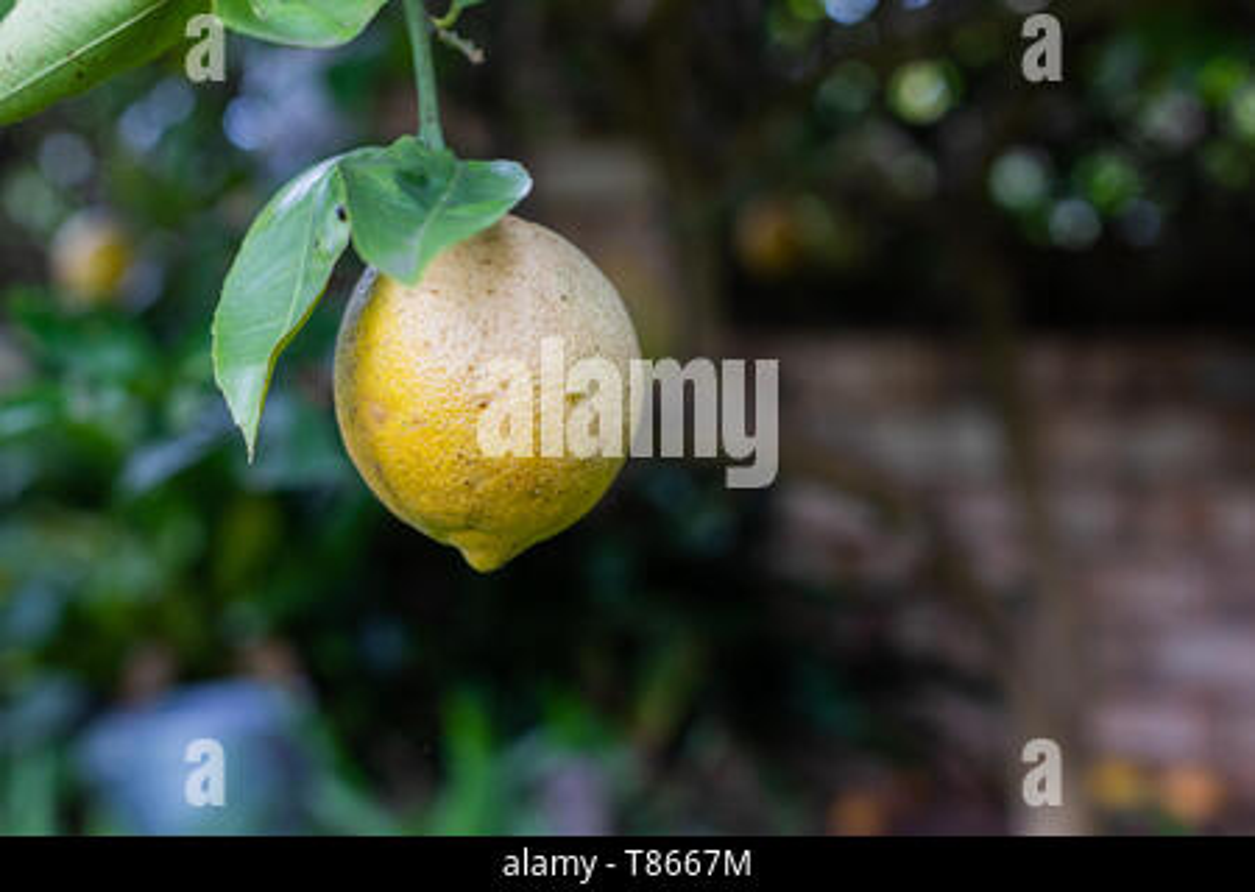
Seen from the camera, point (372, 383) lies at a depth of 41.5 centimetres.
The photo places the lemon at (450, 397) at a depth of 40.9 centimetres.
The Euclidean distance from point (447, 202) to the lemon at (450, 397) measures 4.5 centimetres.
